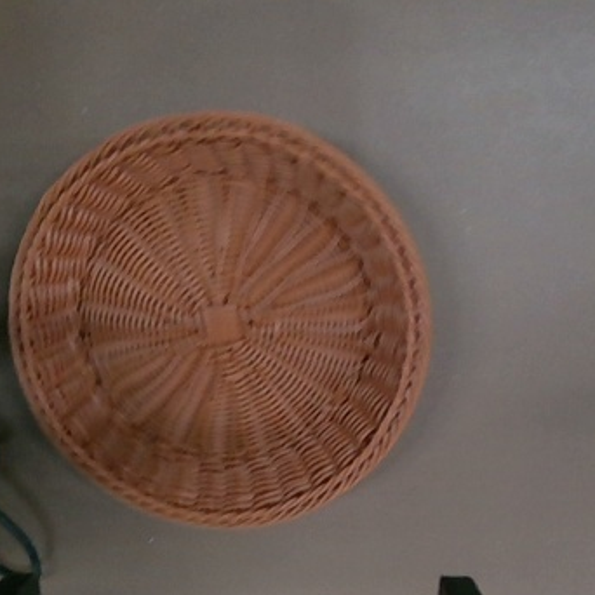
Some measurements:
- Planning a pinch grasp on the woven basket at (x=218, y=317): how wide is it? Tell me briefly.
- From the image, the width of the woven basket at (x=218, y=317) is estimated at 0.291 m.
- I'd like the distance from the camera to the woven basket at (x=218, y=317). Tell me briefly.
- The woven basket at (x=218, y=317) sits 0.511 m from the camera.
